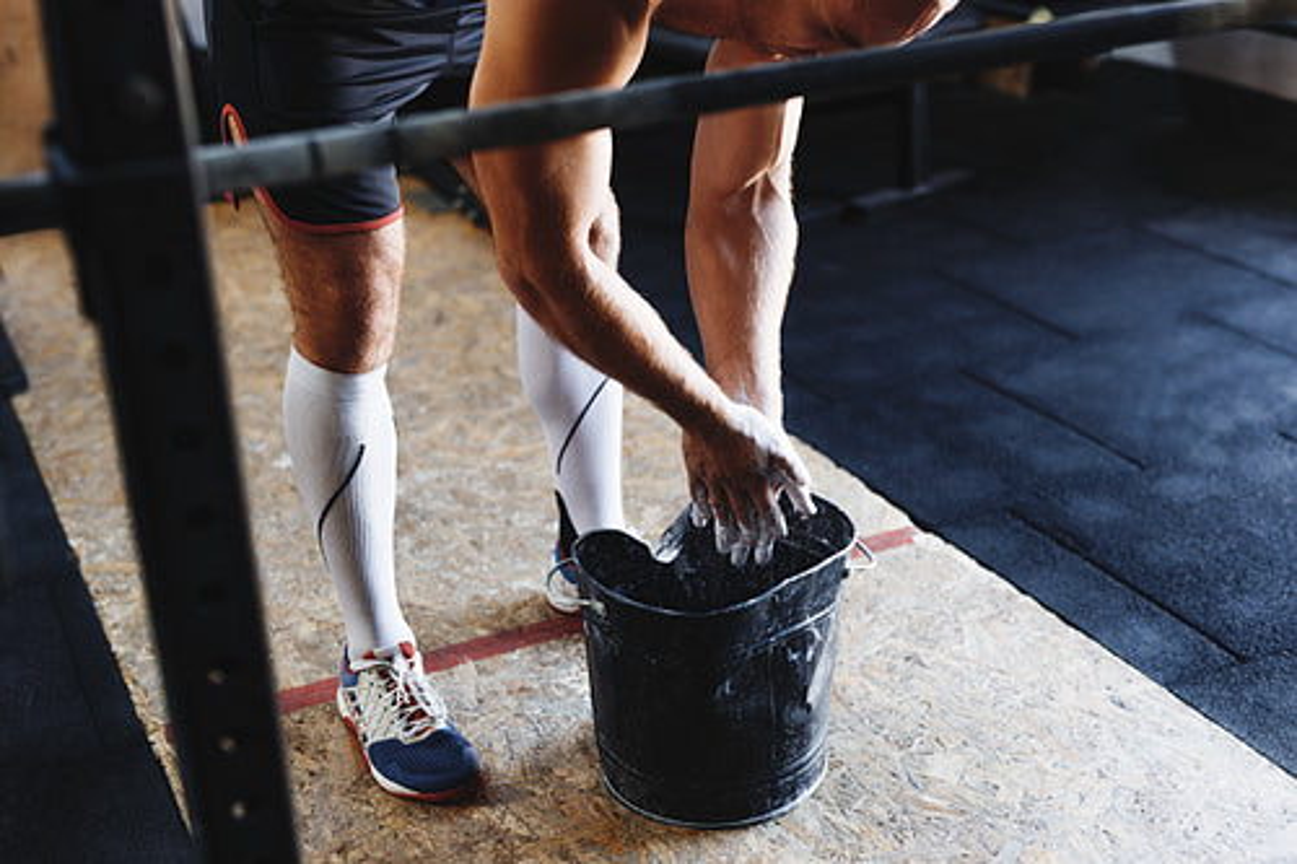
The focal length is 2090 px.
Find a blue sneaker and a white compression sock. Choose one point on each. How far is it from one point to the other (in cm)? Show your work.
Blue sneaker: pixel (405, 727), depth: about 247.4 cm
White compression sock: pixel (348, 491), depth: about 243.5 cm
Offset across the image: about 28.7 cm
Depth offset = 247.4 - 243.5 = 3.9 cm
Distance = sqrt(offset across the image^2 + depth offset^2) = sqrt(28.7^2 + 3.9^2) = 29.0 cm
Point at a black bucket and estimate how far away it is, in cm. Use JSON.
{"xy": [712, 668], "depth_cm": 226.7}
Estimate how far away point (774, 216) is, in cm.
238.8
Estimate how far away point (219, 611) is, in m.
1.686
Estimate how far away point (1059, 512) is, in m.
3.056
